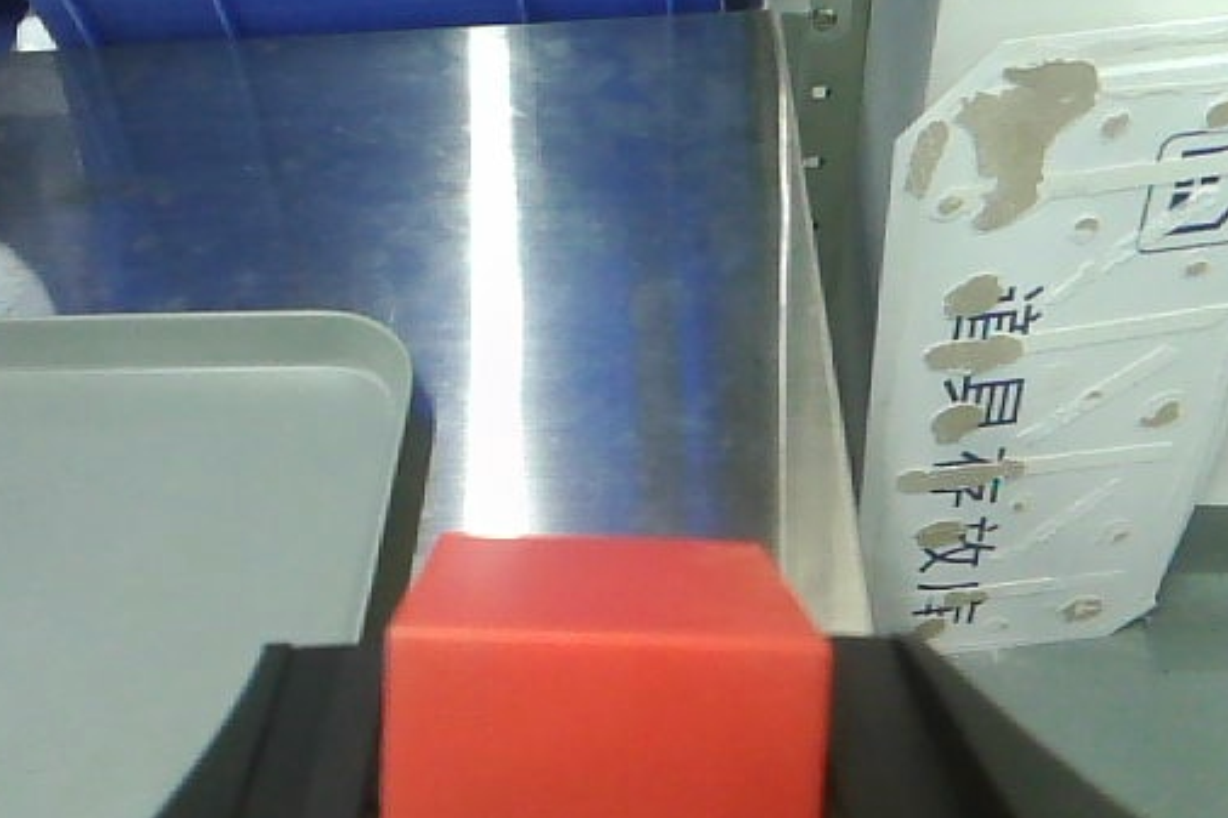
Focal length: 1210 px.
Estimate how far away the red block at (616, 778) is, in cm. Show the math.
True span ≈ 3.3 cm
Edge pixels: (382, 775), (827, 781)
Span in the image = √((827 - 382)² + (781 - 775)²) = 445 px
Distance = focal length × true span / span in the image = 1210 × 3.3 / 445 = 9.0 cm
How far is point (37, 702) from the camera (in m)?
0.313
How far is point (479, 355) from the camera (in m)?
0.388
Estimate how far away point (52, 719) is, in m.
0.310
